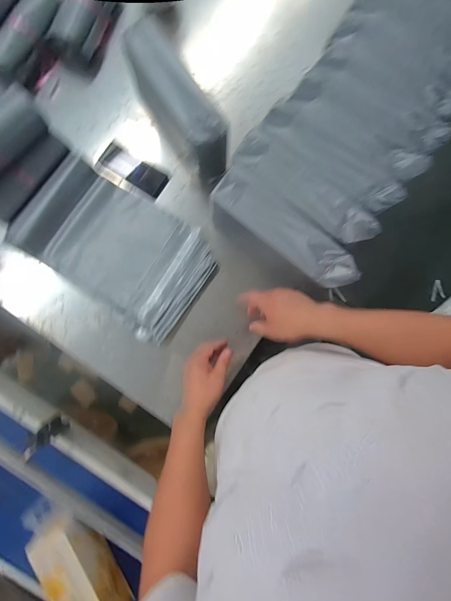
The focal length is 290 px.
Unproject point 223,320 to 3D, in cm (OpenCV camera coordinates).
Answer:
(-0.4, 4.7, 66.5)

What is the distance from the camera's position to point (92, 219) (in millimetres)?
653

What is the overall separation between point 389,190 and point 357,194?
57mm

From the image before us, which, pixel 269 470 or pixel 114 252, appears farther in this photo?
pixel 114 252

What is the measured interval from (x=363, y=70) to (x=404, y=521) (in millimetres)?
790

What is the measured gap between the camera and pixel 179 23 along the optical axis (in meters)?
0.806

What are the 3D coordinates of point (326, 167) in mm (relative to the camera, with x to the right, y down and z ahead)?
(208, -273, 589)

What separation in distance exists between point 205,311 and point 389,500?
19.96 inches

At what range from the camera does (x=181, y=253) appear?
25.93 inches

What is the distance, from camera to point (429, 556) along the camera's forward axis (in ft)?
0.499

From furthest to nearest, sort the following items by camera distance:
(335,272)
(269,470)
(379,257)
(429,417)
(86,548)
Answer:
(379,257), (86,548), (335,272), (269,470), (429,417)

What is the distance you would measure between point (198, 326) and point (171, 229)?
231 millimetres

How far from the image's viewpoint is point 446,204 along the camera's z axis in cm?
144.9

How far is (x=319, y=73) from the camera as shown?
0.600 meters

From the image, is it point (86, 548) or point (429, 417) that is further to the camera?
point (86, 548)

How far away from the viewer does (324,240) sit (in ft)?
1.832

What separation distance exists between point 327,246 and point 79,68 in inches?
29.75

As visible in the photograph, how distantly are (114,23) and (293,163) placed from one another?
63.0 cm

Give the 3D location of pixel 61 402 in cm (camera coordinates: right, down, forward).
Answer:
(-79.8, 49.5, 139.5)

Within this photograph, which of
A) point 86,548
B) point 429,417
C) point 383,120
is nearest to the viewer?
point 429,417

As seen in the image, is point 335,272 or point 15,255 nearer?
point 335,272

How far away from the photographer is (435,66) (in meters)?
0.625

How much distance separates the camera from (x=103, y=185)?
659mm
